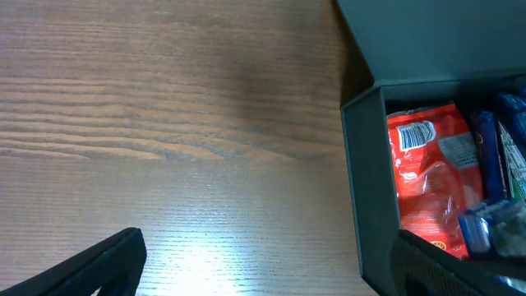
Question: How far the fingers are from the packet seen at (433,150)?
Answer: 7.9 inches

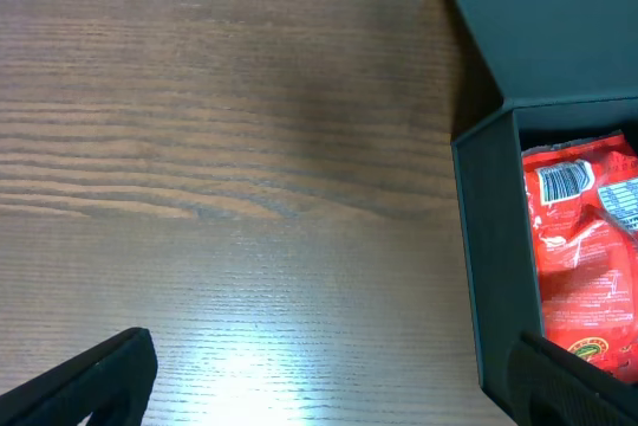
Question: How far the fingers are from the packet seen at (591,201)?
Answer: 8.2 inches

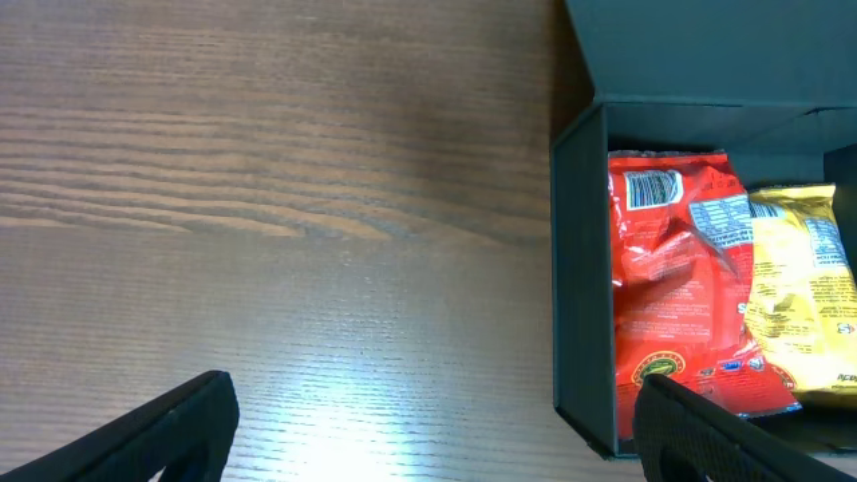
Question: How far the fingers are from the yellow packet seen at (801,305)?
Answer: 10.6 inches

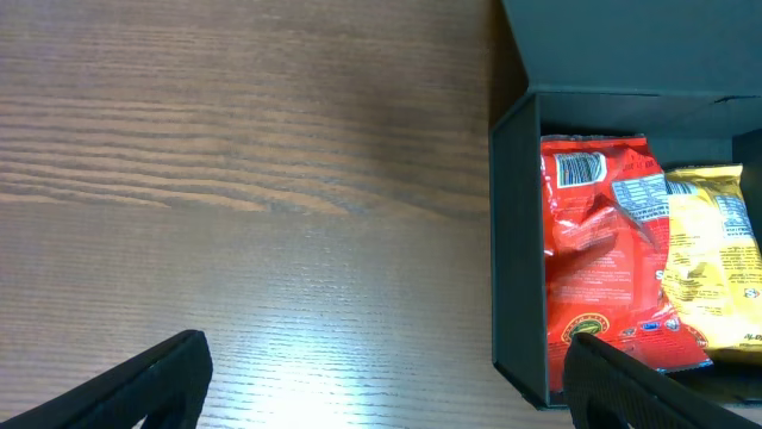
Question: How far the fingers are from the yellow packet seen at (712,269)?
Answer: 10.6 inches

